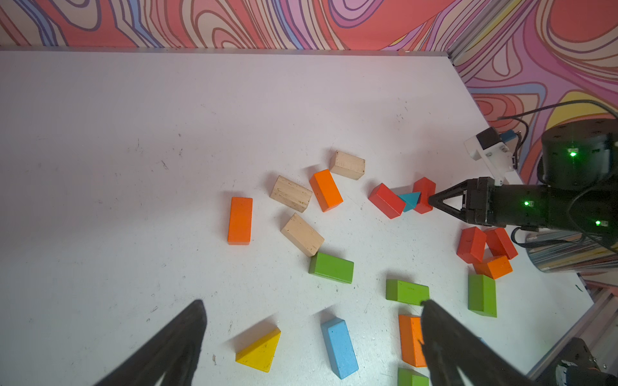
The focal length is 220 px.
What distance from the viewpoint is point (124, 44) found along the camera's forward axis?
1.245 ft

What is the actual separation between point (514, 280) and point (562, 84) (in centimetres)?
46.4

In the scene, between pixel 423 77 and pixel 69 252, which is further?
pixel 423 77

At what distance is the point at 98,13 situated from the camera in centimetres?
33.5

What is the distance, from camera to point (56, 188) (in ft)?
0.903

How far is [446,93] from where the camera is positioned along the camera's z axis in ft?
1.980

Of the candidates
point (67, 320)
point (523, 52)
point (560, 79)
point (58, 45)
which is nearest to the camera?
point (67, 320)

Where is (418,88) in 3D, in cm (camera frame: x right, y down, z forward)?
(28.7, -25.2, 57.4)

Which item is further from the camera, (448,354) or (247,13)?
(247,13)

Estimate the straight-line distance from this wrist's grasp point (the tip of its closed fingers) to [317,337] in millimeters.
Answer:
255

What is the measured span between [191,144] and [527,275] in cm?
70.3

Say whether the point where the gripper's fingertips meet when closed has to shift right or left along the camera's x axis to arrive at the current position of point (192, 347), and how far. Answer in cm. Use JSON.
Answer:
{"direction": "left", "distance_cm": 4.7}

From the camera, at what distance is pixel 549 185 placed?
28.7 centimetres

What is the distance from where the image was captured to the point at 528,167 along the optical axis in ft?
2.005

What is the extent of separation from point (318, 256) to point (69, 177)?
348 mm

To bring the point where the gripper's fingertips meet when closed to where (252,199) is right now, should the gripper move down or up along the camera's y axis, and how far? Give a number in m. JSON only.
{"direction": "up", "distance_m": 0.037}

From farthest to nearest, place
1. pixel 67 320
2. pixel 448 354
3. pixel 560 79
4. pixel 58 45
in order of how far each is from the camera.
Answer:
pixel 560 79 > pixel 58 45 > pixel 67 320 > pixel 448 354

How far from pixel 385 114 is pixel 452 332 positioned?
1.613 ft

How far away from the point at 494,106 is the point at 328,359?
2.581 feet

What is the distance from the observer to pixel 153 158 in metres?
0.321

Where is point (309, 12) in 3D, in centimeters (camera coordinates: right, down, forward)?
(-0.1, -35.0, 45.5)

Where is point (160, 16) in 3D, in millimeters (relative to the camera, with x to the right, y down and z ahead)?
(-255, -276, 367)

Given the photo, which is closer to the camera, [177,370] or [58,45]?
[177,370]

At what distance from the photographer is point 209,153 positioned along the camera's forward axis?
348 mm

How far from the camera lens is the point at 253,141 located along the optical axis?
379 mm

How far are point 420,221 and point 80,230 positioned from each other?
0.526 m

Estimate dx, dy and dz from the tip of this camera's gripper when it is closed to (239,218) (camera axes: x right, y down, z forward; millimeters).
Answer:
(-98, -12, 205)
